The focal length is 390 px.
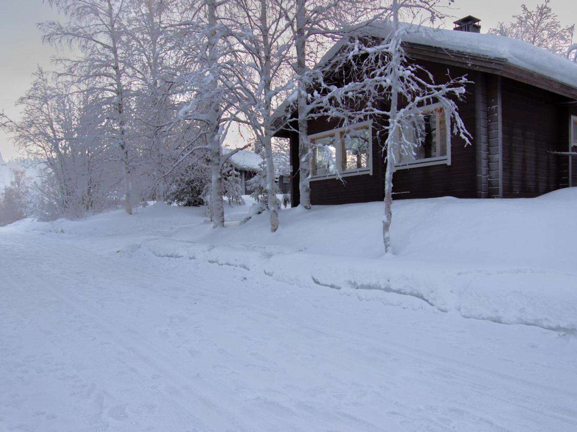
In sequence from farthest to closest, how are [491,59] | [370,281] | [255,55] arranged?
[255,55] → [491,59] → [370,281]

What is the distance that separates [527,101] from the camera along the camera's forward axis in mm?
10603

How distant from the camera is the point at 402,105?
11427 millimetres

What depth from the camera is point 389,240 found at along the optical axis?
7.83m

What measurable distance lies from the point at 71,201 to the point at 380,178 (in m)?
22.3

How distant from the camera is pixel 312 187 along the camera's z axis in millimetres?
14679

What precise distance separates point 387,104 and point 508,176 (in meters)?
4.05

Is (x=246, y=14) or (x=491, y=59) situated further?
(x=246, y=14)

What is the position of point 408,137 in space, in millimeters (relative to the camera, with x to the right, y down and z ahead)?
(3486, -2281, 11445)

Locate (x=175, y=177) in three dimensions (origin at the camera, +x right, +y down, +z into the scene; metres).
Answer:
(-5.08, -1.74, 17.89)

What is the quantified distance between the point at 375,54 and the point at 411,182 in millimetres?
3944

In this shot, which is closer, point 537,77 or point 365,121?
point 537,77

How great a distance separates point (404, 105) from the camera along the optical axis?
443 inches

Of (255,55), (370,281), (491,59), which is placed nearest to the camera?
(370,281)

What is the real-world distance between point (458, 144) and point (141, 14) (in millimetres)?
11881

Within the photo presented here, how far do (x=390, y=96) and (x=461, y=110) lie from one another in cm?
243

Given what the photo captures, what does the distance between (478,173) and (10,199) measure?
78.3 meters

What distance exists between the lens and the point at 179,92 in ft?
34.6

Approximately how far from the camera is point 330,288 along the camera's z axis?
6529mm

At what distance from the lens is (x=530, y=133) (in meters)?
10.6

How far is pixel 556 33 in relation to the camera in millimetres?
23025

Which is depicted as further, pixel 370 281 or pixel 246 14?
pixel 246 14

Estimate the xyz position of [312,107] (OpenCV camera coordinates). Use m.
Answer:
(0.65, -2.93, 10.66)
